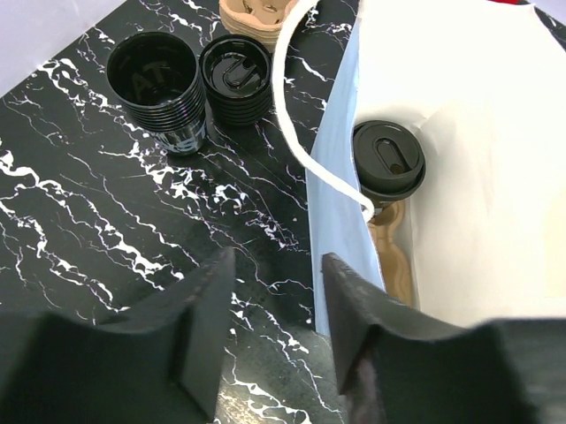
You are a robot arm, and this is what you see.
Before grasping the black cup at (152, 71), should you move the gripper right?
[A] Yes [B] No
[B]

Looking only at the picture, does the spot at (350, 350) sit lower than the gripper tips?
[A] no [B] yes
[B]

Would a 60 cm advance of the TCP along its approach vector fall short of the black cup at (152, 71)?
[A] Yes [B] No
[B]

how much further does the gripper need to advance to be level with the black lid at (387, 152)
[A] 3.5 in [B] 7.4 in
[B]

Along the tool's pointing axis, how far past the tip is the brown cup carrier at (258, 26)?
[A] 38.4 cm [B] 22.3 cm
[A]

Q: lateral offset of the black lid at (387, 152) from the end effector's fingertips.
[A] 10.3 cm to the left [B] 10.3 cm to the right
[B]

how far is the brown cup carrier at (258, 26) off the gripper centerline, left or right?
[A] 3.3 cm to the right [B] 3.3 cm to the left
[B]

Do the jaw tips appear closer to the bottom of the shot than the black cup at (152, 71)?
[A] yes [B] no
[A]

